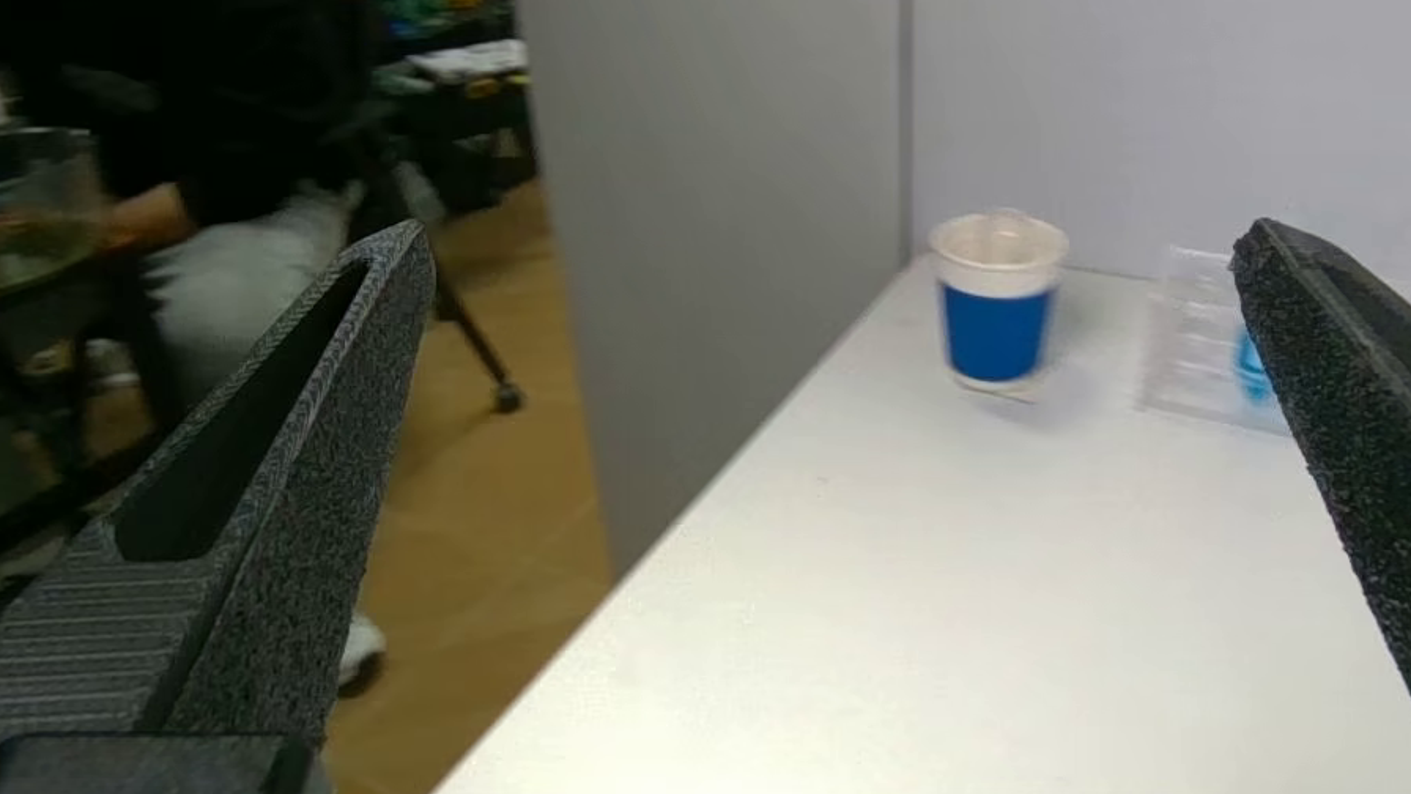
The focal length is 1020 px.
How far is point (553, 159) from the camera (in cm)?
106.3
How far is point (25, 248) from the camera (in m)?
1.074
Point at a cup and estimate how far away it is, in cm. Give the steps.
Location: (1000, 251)
Endpoints: (995, 212), (1019, 386)
Apparent size = sqrt((1019 - 995)^2 + (386 - 212)^2) = 176 px
Real size ≈ 11.2 cm
Distance = focal length * real size / apparent size = 1020 * 11.2 / 176 = 64.9 cm
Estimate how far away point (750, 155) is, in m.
0.925
